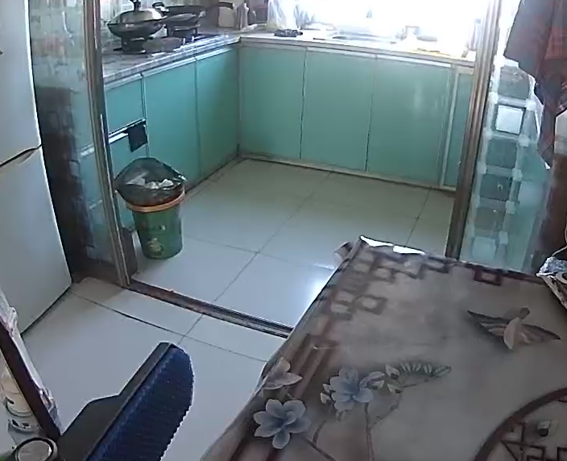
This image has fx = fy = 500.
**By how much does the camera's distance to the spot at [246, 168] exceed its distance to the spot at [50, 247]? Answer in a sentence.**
Subtracting the depth of the spot at [50, 247] from that of the spot at [246, 168] gives 1.19 meters.

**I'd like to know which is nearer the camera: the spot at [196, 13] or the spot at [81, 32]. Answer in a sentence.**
In the depth comparison of the spot at [196, 13] and the spot at [81, 32], the closer one is the spot at [81, 32].

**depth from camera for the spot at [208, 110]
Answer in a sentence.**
Relative to the camera, the spot at [208, 110] sits at a depth of 2.69 meters.

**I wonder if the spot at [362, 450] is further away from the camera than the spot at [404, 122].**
nope

